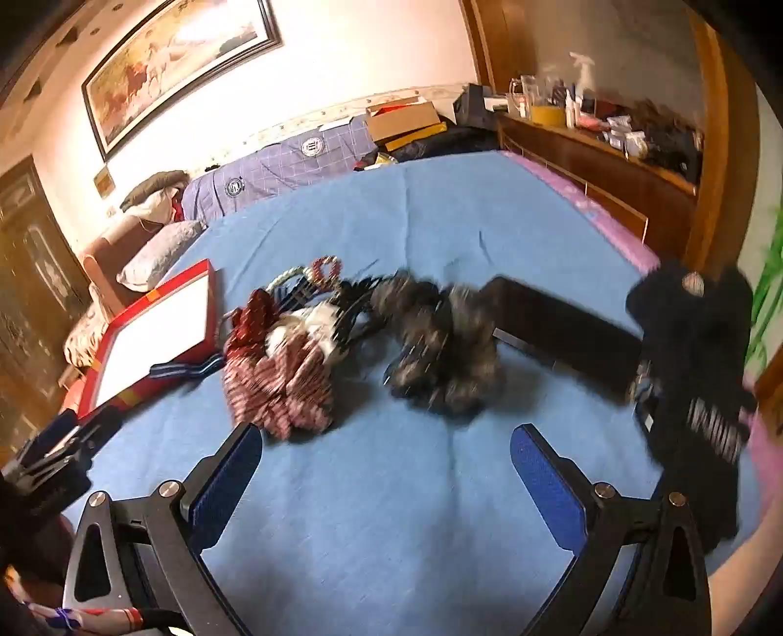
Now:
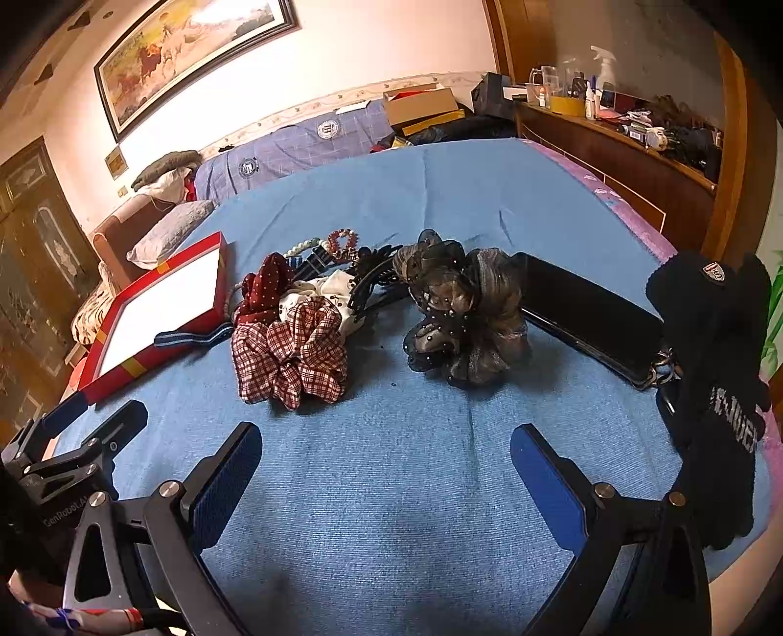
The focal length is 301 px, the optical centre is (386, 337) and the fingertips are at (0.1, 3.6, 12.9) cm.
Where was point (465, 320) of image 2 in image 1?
[441, 355]
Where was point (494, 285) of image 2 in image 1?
[465, 322]
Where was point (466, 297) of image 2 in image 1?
[440, 333]
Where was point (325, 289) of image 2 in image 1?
[310, 322]
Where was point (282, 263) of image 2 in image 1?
[267, 298]
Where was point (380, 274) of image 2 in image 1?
[362, 305]
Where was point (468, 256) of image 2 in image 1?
[442, 294]
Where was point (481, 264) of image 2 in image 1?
[453, 303]
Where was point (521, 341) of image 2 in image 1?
[496, 370]
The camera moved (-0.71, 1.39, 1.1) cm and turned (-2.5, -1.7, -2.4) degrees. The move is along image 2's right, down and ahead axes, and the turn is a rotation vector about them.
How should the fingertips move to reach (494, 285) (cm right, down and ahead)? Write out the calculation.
In image 1: (465, 322)
Lens distortion: too large to triangulate
Depth ≈ 15.2 cm
Right of the camera ≈ 5.8 cm
Down from the camera ≈ -2.8 cm
Offset = (right, down, depth) − fingertips = (5.8, -2.8, 15.2) − (0.1, 3.6, 12.9) = (5.7, -6.4, 2.3) cm
Is that point where the fingertips would close? no
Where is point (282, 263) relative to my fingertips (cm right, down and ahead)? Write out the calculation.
In image 1: (267, 298)
Lens distortion: too large to triangulate
Depth ≈ 25.5 cm
Right of the camera ≈ -9.4 cm
Down from the camera ≈ -6.7 cm
Offset = (right, down, depth) − fingertips = (-9.4, -6.7, 25.5) − (0.1, 3.6, 12.9) = (-9.5, -10.3, 12.6) cm
Is that point where the fingertips would close? no
